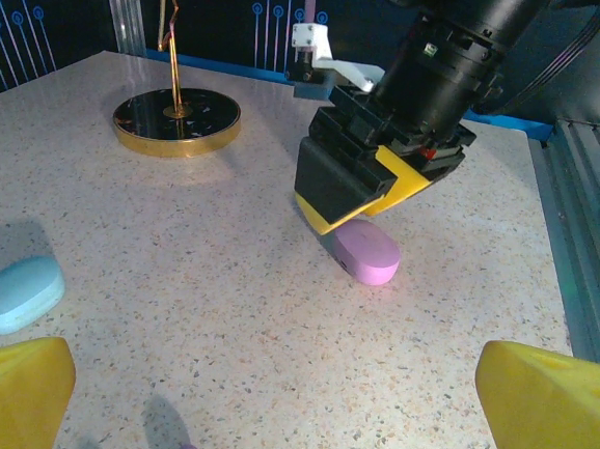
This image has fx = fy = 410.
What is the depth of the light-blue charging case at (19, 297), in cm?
28.7
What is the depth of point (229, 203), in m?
0.391
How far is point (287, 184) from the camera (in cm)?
42.1
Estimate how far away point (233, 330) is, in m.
0.279
